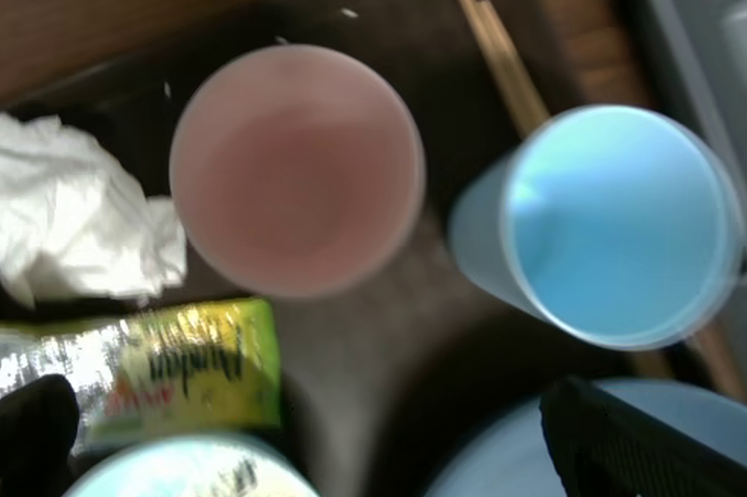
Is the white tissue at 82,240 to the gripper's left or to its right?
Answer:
Left.
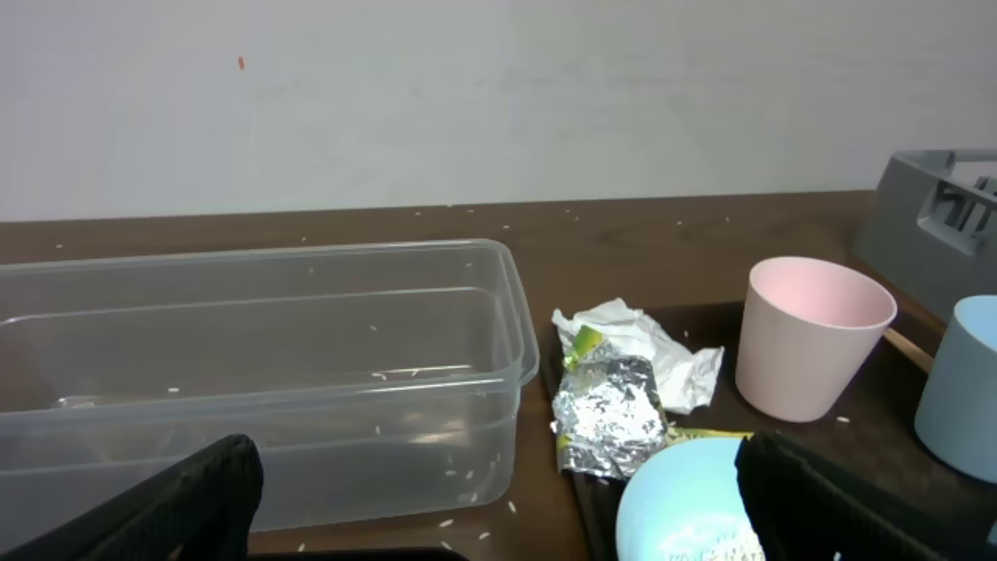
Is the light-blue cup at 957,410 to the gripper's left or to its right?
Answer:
Right.
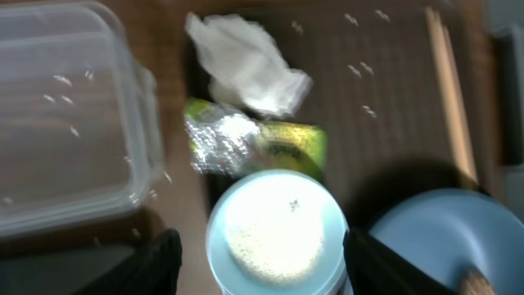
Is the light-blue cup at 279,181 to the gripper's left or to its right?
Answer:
Right.
